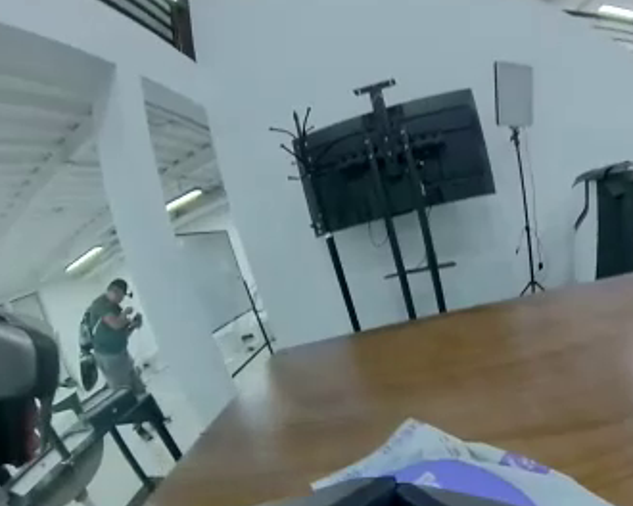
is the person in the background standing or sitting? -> the person is standing up.
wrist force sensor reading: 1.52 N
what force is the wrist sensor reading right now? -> the wrist force sensor reads 1.52 N.
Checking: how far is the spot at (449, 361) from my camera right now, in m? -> 0.30 m
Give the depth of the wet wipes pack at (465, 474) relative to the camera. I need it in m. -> 0.12 m
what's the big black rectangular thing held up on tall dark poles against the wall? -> it looks like a flat screen tv on a stand, seen from the back.
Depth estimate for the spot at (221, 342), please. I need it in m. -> 4.63 m
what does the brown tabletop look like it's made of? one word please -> wood
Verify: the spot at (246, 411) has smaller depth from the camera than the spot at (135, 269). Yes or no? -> Yes
